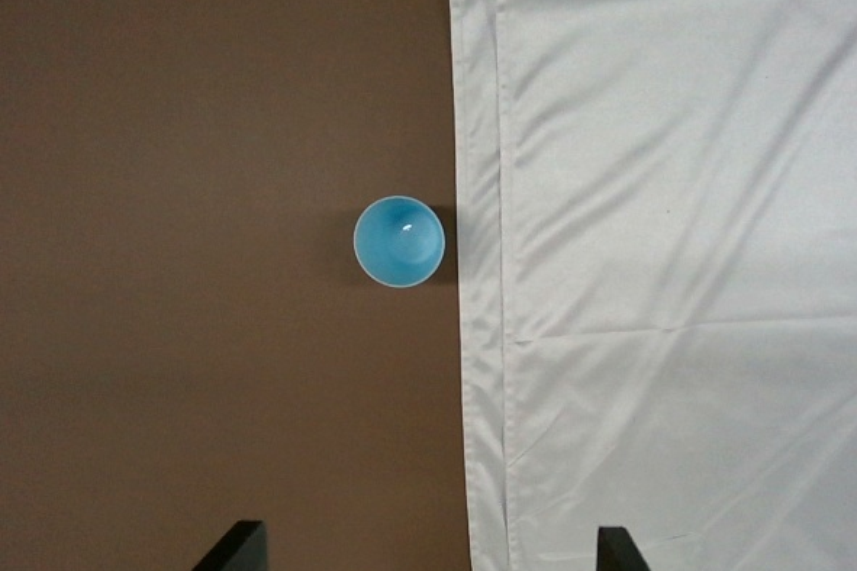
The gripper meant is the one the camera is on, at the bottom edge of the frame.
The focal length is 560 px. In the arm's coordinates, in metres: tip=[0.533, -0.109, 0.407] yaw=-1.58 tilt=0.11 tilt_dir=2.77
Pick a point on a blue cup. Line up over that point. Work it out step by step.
Blue cup: pixel (398, 232)
Spot straight below the gripper: (474, 323)
Offset right in the image ≈ -0.073 m
Offset up in the image ≈ 0.091 m
Image right, in the arm's axes = (cos(yaw), sin(yaw)) = (cos(-1.58), sin(-1.58)) = (-0.009, -1.000)
Image up, in the arm's axes = (-sin(yaw), cos(yaw)) = (1.000, -0.009)
Move = offset right × image right + offset up × image up = -0.073 × (-0.009, -1.000) + 0.091 × (1.000, -0.009) = (0.092, 0.072) m
Goal = tip + move = (0.533, -0.109) + (0.092, 0.072) = (0.625, -0.037) m
Length of the move = √(0.092² + 0.072²) = 0.117 m
Lined up to begin with (within 0.02 m)? 0.117 ≥ 0.02, so no
